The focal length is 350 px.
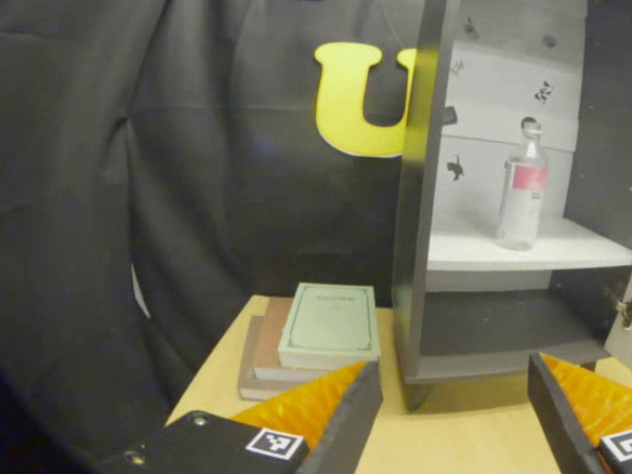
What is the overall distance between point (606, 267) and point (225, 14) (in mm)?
1248

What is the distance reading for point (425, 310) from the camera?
0.70m

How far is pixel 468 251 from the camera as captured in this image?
0.47m

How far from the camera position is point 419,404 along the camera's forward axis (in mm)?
579

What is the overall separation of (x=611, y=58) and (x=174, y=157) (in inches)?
45.80

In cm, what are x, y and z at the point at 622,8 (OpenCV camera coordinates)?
(56.5, -53.4, 33.4)

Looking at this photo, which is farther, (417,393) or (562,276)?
(562,276)

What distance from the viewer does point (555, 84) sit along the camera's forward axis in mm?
569

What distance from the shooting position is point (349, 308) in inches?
29.92

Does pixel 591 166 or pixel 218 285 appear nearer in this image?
pixel 591 166

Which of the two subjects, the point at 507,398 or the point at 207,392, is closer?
the point at 507,398

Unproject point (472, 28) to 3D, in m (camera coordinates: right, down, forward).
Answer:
(0.303, -0.522, 0.571)

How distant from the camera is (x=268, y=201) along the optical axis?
0.97 metres

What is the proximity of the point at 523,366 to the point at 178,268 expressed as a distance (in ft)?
3.27

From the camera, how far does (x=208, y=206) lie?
100.1cm

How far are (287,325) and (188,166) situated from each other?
1.935 feet

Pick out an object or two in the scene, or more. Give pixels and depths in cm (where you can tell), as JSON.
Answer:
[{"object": "open cabinet", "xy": [522, 154], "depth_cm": 43.1}, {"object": "table", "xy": [434, 457]}]

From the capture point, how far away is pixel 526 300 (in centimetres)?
69.1
